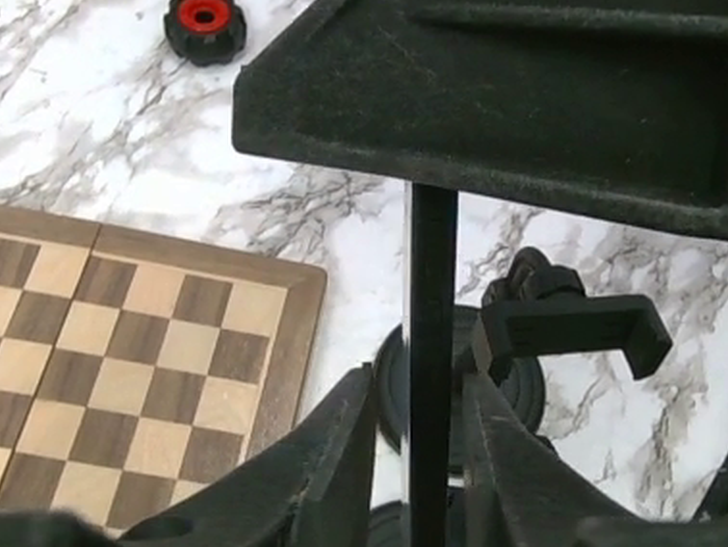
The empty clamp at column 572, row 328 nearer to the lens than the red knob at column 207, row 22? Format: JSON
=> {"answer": true}
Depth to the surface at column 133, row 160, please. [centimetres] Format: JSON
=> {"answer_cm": 54.5}
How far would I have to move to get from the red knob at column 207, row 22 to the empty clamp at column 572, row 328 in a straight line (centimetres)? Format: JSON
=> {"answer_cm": 41.7}
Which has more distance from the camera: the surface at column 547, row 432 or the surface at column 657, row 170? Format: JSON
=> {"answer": "surface at column 547, row 432"}
